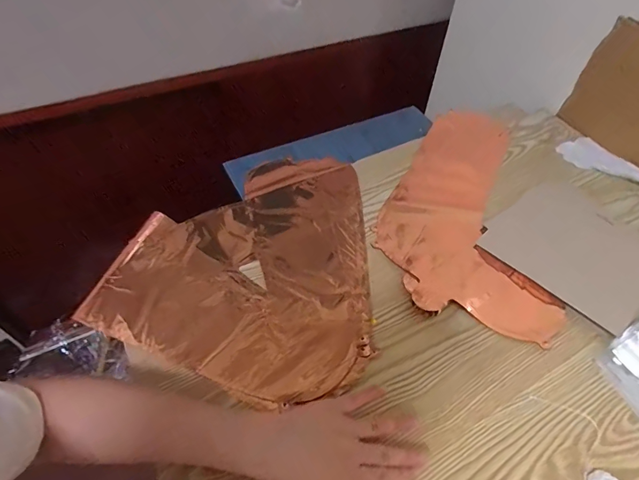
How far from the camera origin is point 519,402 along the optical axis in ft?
1.374

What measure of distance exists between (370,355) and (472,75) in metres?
0.950

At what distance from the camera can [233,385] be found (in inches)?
16.40

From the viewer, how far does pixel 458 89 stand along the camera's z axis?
3.672 ft

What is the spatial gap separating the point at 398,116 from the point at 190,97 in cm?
48.2

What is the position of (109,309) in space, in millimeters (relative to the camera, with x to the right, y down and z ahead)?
(-253, 84, 474)

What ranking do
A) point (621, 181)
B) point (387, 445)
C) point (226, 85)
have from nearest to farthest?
1. point (387, 445)
2. point (621, 181)
3. point (226, 85)

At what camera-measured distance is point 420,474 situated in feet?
1.208

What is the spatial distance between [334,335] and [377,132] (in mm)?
443

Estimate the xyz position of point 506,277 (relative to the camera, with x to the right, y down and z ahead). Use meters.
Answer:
(0.248, 0.049, 0.522)

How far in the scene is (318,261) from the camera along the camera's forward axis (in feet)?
1.734

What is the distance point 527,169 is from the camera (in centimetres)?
66.9

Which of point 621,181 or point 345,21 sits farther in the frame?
point 345,21

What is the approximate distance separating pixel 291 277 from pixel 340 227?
108 mm

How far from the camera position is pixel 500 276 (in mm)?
519

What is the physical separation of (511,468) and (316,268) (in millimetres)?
299

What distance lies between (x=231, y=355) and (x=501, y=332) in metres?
0.316

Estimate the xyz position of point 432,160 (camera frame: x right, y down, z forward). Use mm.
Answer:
(191, -134, 667)

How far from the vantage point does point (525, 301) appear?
0.494 metres

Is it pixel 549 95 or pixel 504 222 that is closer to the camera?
pixel 504 222

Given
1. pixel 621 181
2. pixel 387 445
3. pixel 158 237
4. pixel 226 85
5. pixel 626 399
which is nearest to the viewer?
pixel 387 445

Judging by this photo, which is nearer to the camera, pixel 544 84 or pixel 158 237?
pixel 158 237

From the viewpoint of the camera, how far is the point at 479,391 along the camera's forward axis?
0.426 m
